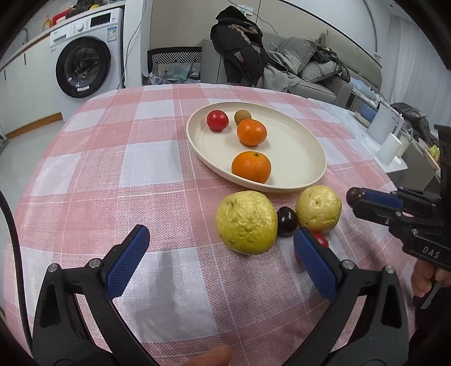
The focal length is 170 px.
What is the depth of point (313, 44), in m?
0.987
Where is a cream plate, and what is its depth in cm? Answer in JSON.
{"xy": [296, 156], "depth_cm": 23.8}
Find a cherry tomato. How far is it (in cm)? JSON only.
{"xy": [216, 118], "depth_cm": 23.3}
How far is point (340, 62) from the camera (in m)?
1.037
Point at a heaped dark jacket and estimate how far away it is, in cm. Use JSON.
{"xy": [235, 37], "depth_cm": 77.2}
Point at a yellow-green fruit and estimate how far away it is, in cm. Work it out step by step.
Location: (246, 216)
Edge pixels: (215, 222), (277, 222)
Span in the image = 277 - 215 = 62 px
True span ≈ 4.4 cm
Distance from the camera = focal length * true span / span in the image = 170 * 4.4 / 62 = 12.1 cm
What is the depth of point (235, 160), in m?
0.170
